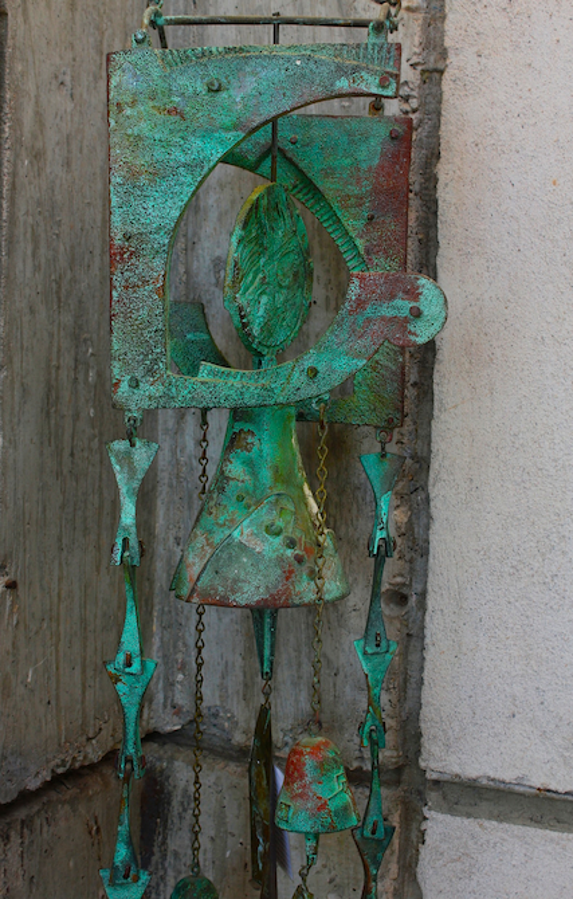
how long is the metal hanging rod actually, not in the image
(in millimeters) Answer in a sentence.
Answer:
The longest measurement of the metal hanging rod is around 173mm.
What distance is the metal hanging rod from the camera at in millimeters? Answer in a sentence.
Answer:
The depth of the metal hanging rod is 1043mm.
